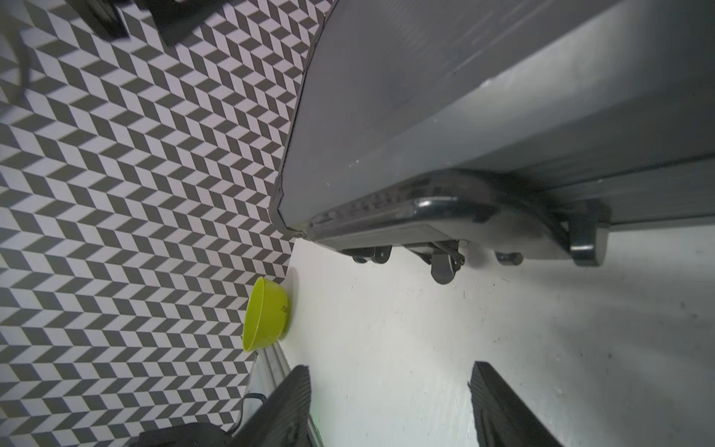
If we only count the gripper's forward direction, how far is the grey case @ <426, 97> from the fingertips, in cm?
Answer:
2.9cm
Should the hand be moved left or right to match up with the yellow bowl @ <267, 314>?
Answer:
left
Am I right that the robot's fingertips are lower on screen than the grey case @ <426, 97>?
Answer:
yes
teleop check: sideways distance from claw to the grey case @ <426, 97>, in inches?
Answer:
right: 0.6in
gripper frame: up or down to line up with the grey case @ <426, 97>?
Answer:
up
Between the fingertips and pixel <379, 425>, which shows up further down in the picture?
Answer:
pixel <379, 425>
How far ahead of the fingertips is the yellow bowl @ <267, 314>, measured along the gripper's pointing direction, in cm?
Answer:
22.7cm
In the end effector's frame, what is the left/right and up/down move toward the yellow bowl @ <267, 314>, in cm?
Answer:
left: 15.6cm, down: 19.2cm
